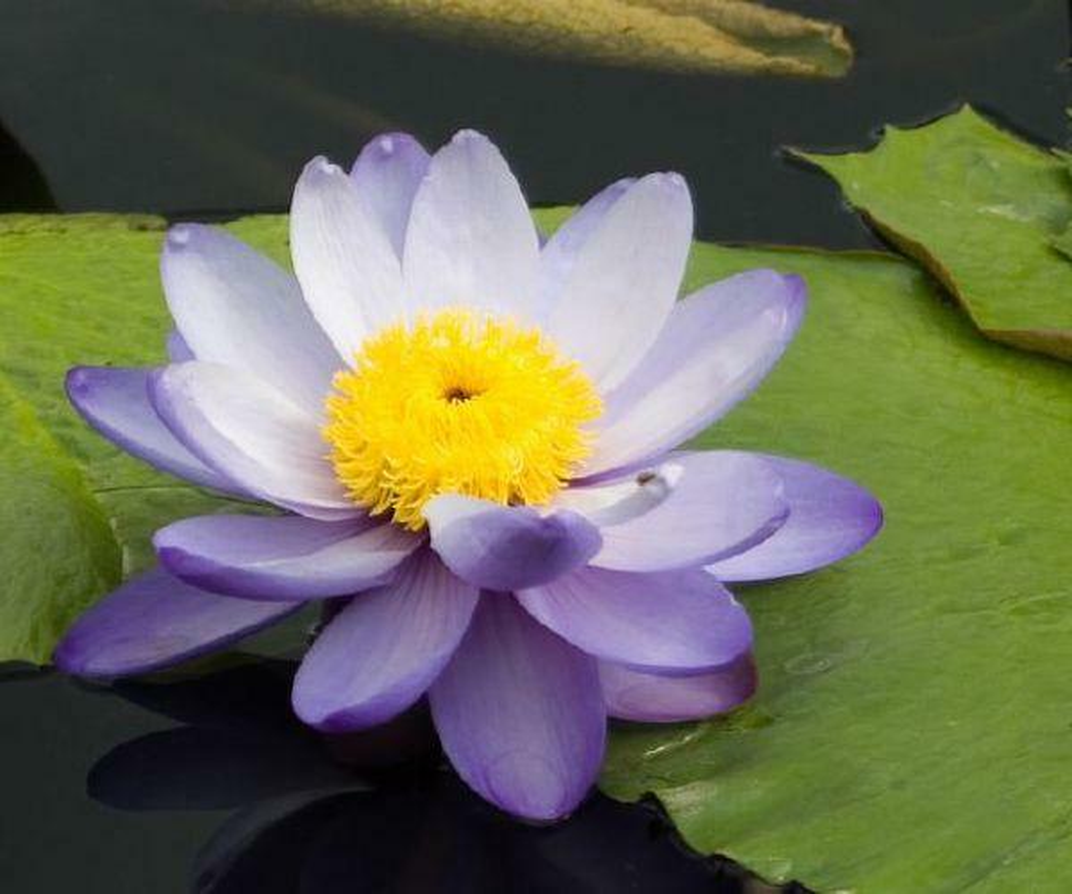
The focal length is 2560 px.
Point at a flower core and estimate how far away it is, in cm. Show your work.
Pixel: (456, 415)
Edges: (324, 430), (599, 401)
Span in the image = √((599 - 324)² + (430 - 401)²) = 277 px
Actual span ≈ 4.5 cm
Depth = focal length · actual span / span in the image = 2560 · 4.5 / 277 = 41.6 cm
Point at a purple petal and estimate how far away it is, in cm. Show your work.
Pixel: (283, 555)
Edges: (158, 551), (408, 555)
Span in the image = √((408 - 158)² + (555 - 551)²) = 250 px
Actual span ≈ 3.9 cm
Depth = focal length · actual span / span in the image = 2560 · 3.9 / 250 = 39.9 cm
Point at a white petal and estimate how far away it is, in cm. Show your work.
Pixel: (626, 279)
Edges: (586, 369), (672, 174)
Span in the image = √((672 - 586)² + (369 - 174)²) = 213 px
Actual span ≈ 3.7 cm
Depth = focal length · actual span / span in the image = 2560 · 3.7 / 213 = 44.5 cm
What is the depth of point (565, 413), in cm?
42.4
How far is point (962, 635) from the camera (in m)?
0.44
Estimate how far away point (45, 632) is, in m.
0.43
